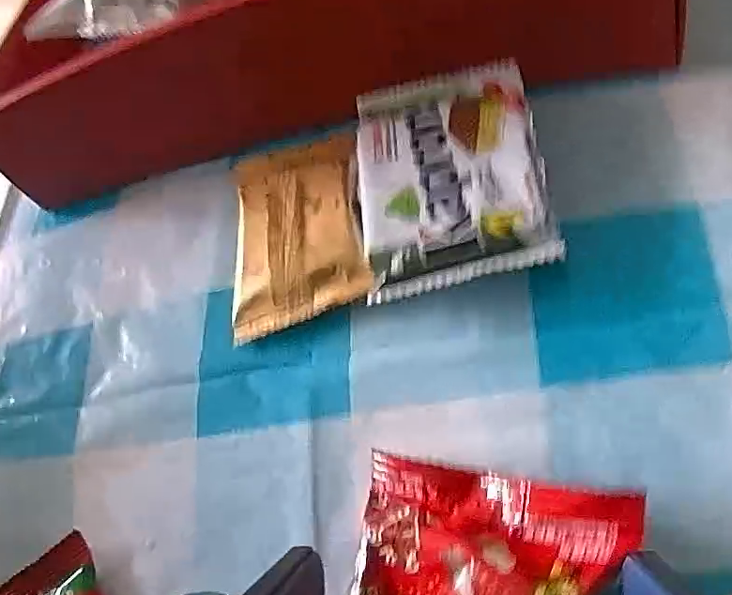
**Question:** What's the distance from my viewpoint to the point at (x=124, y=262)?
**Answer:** The depth is 27 cm.

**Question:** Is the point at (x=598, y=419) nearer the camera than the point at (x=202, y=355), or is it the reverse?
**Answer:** That's the point at (x=598, y=419).

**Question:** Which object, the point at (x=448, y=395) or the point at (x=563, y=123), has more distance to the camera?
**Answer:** It's the point at (x=563, y=123).

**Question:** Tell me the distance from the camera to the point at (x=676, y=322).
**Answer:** The depth is 18 cm.

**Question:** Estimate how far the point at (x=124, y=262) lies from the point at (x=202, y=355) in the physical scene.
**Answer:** Somewhere around 7 cm.

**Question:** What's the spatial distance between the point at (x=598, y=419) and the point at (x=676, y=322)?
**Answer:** approx 4 cm

